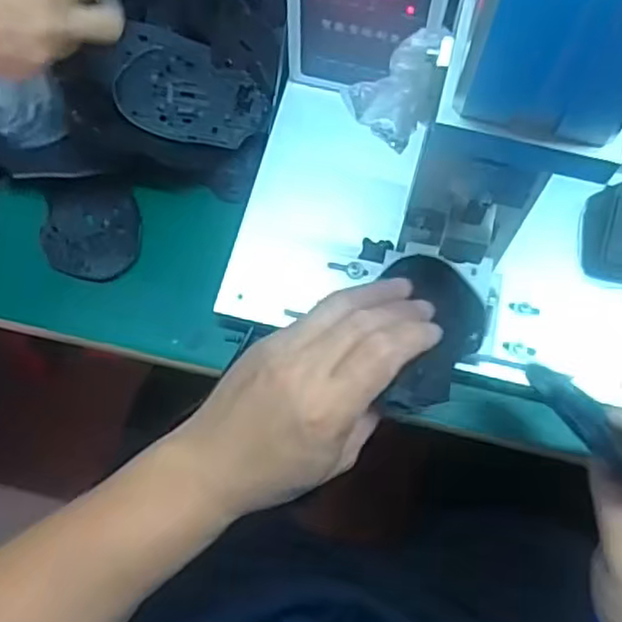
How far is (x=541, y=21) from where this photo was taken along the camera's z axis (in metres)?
0.203

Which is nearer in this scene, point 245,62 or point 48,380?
point 245,62

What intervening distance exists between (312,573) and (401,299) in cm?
26.5

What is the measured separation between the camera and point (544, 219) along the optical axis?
56.5 centimetres

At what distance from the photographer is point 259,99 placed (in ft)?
1.772

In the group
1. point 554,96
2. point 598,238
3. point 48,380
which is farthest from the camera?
point 48,380

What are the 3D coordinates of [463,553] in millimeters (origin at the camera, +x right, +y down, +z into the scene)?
(127, 201, 555)

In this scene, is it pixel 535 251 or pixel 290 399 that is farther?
pixel 535 251

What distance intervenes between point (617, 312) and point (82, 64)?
1.497 feet

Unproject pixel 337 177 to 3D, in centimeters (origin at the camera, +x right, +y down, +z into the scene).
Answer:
(2.1, -10.6, 53.6)

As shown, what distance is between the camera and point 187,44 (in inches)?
21.40

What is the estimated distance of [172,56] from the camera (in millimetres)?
533

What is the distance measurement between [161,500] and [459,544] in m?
0.295

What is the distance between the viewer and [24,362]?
4.093 ft

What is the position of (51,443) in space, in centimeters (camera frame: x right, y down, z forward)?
(-46.6, 23.9, 122.4)

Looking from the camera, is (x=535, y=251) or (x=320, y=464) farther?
(x=535, y=251)

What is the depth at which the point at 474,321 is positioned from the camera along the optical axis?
411 millimetres

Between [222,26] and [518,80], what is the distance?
1.345 ft

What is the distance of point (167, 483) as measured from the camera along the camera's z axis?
0.372 metres

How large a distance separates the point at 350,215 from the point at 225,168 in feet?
0.342

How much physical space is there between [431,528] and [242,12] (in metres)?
0.469

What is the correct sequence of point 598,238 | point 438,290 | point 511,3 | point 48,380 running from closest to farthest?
point 511,3 → point 438,290 → point 598,238 → point 48,380

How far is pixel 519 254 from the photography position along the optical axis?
1.900 ft
